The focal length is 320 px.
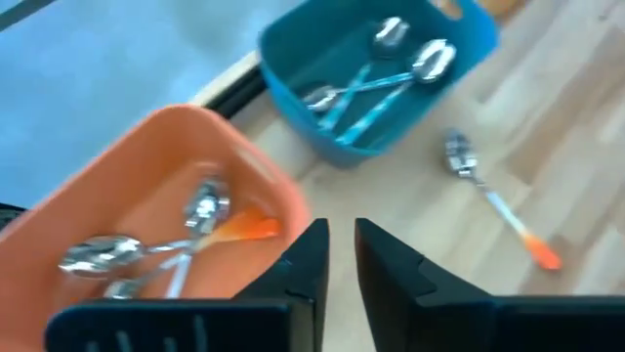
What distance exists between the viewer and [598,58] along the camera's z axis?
39.8 cm

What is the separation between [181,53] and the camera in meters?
1.229

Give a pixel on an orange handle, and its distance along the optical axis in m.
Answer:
(248, 227), 0.284 m

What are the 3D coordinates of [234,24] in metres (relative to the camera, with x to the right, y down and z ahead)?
(-0.327, -0.632, 1.292)

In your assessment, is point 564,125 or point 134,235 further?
point 564,125

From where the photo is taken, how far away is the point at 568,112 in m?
0.369

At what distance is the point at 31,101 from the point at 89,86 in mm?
190

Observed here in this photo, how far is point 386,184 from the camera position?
1.040 ft

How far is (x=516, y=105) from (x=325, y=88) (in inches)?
8.86

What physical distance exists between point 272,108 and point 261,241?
135mm

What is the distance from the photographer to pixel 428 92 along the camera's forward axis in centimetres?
34.4

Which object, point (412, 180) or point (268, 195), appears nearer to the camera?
point (268, 195)

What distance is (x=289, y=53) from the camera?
1.005 ft

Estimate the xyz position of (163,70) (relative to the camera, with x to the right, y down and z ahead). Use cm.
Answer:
(-57.6, -41.2, 119.9)

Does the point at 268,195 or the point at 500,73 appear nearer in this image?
the point at 268,195

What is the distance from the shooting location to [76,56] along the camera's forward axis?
1168 millimetres

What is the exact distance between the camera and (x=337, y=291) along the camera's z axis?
0.282 m

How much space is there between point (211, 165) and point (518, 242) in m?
0.309
